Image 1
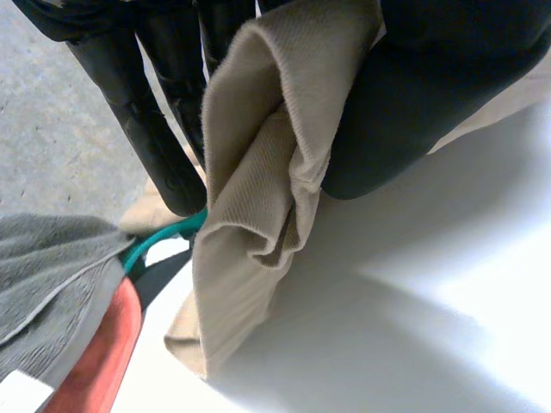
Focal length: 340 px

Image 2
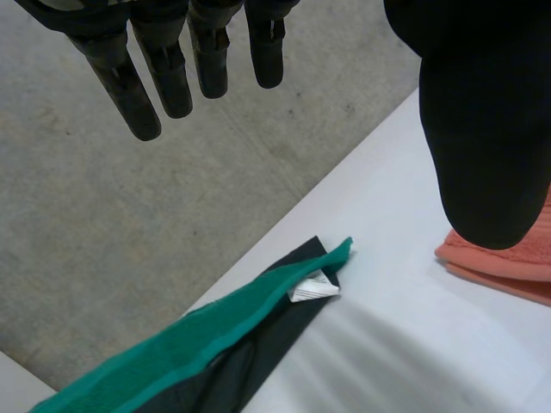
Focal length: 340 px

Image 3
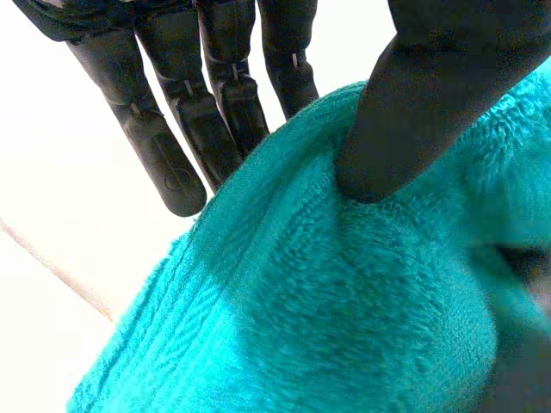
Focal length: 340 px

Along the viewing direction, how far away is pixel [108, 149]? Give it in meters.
0.443 meters
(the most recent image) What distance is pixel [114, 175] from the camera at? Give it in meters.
0.447 meters
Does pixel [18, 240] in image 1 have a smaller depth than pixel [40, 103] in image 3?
yep
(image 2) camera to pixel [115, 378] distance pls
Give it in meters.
0.327 meters
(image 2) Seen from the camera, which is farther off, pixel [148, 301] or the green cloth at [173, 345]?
pixel [148, 301]
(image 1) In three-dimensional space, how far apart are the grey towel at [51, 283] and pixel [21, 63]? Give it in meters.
0.429 meters
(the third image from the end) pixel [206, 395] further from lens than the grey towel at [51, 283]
nope
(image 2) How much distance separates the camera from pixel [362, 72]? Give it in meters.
0.740 meters
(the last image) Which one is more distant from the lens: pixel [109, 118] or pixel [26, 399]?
pixel [109, 118]
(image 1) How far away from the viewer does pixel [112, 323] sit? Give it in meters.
0.295 meters
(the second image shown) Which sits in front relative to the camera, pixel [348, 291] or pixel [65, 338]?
pixel [348, 291]
